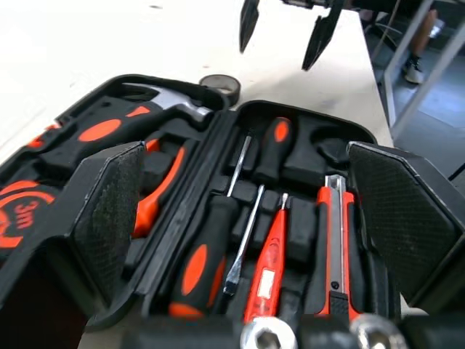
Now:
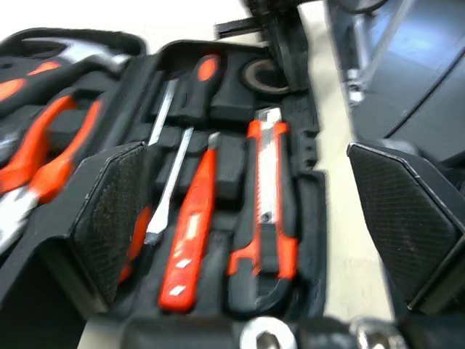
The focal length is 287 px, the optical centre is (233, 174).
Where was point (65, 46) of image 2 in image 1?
[157, 93]
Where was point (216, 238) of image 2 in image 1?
[289, 299]
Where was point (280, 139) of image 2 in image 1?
[349, 208]
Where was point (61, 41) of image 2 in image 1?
[154, 88]
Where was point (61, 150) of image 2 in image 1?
[151, 190]
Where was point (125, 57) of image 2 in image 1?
[208, 110]
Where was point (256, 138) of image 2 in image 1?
[326, 203]
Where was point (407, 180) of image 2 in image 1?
on the gripper
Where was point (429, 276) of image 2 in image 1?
on the gripper
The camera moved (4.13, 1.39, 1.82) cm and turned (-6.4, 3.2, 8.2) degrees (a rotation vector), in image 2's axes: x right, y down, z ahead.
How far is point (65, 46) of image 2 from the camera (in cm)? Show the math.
Same point in image 1: (157, 93)
Lens distortion: small
Without the rotation = (157, 93) rotated by (6.4, -3.2, -8.2) degrees = (123, 69)
Disparity in x = 123 - 65 = 58 px
Pixels from centre = 123 - 233 = -110 px
Depth = (focal length × move right - pixels from centre × move ahead) / disparity = (287 × 4.13 - (-110) × 1.82) / 58 = (1185.31 - (-200.2)) / 58 = 1385.51 / 58 = 23.9 cm
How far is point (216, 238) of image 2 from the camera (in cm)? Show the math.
Same point in image 1: (289, 299)
Lens distortion: small
Without the rotation = (289, 299) rotated by (6.4, -3.2, -8.2) degrees = (285, 254)
Disparity in x = 285 - 216 = 69 px
Pixels from centre = 285 - 233 = 52 px
Depth = (focal length × move right - pixels from centre × move ahead) / disparity = (287 × 4.13 - 52 × 1.82) / 69 = (1185.31 - 94.64) / 69 = 1090.67 / 69 = 15.8 cm
